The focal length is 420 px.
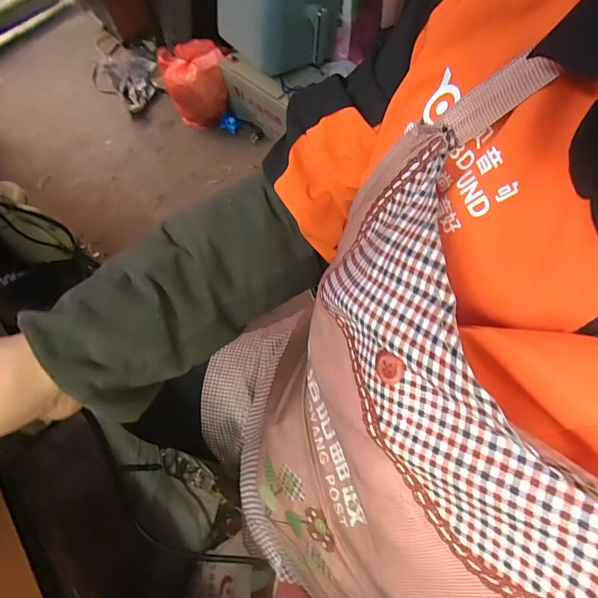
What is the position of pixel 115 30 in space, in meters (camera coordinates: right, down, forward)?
(-0.787, -1.150, 1.808)

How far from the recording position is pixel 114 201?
1381 mm

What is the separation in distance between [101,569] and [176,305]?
77.0cm

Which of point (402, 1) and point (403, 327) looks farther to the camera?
point (402, 1)

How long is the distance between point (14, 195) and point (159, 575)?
1.031 meters

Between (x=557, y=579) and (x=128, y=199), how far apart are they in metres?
1.473

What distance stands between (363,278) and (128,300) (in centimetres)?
17.3

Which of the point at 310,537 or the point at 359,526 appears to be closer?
the point at 359,526

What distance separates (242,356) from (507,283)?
0.501 metres

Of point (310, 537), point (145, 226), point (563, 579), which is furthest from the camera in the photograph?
point (145, 226)

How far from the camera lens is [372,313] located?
18.6 centimetres

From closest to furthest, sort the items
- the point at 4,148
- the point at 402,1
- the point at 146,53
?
the point at 402,1
the point at 4,148
the point at 146,53

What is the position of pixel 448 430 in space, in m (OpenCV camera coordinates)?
(0.064, 0.057, 0.182)

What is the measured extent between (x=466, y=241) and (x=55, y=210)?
144.3 centimetres

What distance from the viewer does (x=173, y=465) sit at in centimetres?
111.0

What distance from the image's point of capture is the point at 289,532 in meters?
0.345

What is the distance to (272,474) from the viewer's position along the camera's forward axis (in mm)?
353

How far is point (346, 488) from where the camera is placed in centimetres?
27.2

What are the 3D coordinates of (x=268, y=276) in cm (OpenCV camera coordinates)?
(-2.5, -1.8, 34.3)

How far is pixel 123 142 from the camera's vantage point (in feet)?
5.124

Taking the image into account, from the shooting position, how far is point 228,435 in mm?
612

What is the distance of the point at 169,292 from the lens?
1.003ft

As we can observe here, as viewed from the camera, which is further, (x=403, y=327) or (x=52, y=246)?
(x=52, y=246)
